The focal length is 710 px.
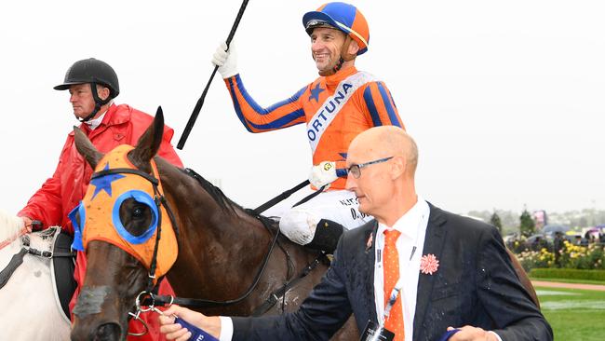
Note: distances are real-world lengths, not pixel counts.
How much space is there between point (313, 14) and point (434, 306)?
2491 millimetres

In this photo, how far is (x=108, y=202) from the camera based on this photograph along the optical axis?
322 centimetres

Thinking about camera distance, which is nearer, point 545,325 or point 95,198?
point 545,325

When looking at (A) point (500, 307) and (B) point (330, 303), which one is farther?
(B) point (330, 303)

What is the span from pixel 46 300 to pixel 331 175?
201 cm

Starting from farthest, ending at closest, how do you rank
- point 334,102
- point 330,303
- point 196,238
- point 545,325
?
point 334,102 > point 196,238 > point 330,303 > point 545,325

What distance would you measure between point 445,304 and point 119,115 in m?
3.15

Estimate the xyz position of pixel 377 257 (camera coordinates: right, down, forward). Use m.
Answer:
(0.29, 0.34, 2.79)

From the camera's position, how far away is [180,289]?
3922 millimetres

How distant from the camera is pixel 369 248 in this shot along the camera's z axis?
2852mm

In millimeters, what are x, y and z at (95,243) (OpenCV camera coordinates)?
(-916, 323, 3141)

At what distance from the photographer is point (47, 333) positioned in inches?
177

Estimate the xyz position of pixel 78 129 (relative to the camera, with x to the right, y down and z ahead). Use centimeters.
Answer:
(-117, -21, 371)

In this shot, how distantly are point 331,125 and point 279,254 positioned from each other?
0.92 meters

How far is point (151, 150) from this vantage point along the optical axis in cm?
353

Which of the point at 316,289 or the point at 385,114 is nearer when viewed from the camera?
the point at 316,289

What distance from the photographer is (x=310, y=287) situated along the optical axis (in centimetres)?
411

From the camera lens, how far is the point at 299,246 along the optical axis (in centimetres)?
432

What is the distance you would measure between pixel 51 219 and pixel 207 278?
1.81 meters

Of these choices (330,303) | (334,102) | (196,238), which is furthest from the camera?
(334,102)

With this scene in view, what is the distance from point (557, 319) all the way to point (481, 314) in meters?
13.3

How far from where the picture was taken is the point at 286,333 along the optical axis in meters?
3.15

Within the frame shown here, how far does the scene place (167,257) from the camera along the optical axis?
343 cm
